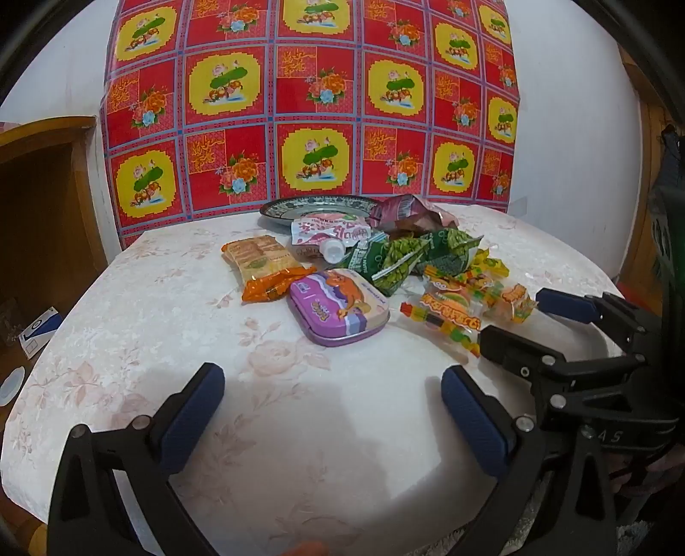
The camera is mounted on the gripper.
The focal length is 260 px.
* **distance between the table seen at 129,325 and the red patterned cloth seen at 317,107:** 0.398 m
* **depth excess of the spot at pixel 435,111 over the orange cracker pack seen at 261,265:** 0.214 m
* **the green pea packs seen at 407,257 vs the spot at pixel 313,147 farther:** the spot at pixel 313,147
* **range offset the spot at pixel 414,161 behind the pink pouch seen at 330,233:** 0.222 m
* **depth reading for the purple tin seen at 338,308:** 0.140 m
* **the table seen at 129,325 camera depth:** 0.144 m
